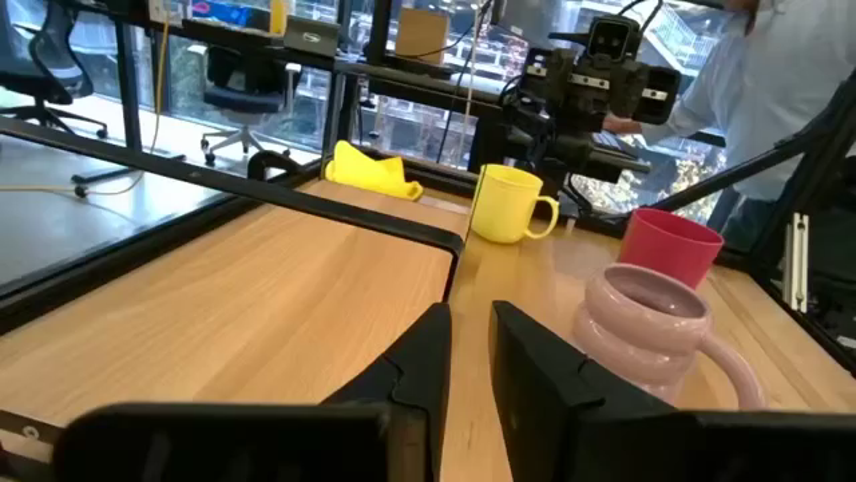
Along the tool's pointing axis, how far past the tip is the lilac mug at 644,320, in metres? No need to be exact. 0.15 m.
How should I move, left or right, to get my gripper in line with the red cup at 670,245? Right.
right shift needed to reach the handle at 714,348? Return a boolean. True
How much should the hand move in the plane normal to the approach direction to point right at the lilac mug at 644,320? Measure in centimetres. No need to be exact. Right by 12 cm; down by 8 cm.
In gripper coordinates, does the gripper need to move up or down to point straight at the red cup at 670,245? Down.
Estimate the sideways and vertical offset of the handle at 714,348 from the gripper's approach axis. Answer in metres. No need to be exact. Right by 0.17 m; down by 0.10 m.
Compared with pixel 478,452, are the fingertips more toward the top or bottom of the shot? Top.
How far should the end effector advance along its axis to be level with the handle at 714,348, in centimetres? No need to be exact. 13 cm.
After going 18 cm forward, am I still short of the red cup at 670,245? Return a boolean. True
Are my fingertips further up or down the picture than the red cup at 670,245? Down.
